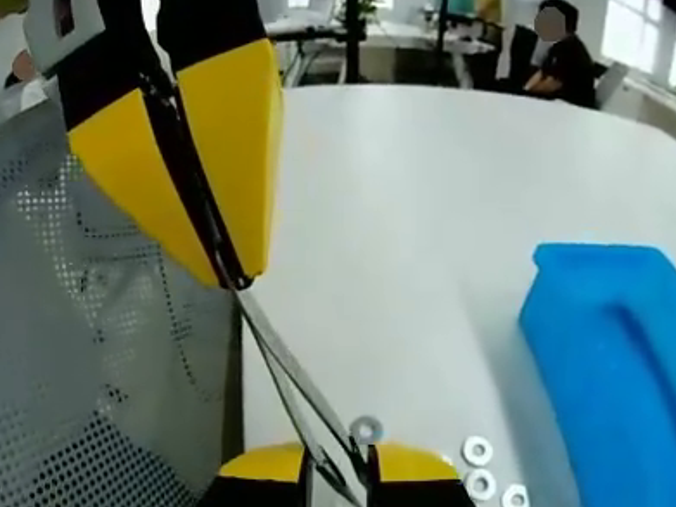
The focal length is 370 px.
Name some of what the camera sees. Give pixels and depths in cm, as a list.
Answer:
- container [633,393]: 15.5 cm
- table [436,239]: 27.2 cm

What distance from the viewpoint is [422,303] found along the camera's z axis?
8.66 inches

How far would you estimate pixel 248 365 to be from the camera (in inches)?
7.23

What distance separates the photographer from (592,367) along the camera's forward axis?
0.13m

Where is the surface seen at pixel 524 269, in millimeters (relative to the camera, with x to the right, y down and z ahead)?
(139, 11, 246)

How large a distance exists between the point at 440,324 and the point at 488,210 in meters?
0.15

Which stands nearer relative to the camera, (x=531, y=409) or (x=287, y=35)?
(x=531, y=409)

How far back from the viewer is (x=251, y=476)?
7.4cm

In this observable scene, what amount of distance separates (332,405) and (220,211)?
0.433 ft

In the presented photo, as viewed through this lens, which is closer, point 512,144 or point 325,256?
point 325,256

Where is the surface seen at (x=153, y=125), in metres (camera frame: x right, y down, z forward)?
(-0.036, -0.025, 0.062)

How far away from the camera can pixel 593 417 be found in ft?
0.40

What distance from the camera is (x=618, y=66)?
149.0 cm

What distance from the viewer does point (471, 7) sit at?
1.38 metres

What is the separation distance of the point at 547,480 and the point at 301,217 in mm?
250

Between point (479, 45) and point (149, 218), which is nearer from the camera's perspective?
point (149, 218)

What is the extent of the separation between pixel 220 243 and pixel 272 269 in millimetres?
174

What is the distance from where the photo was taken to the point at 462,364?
0.18 meters
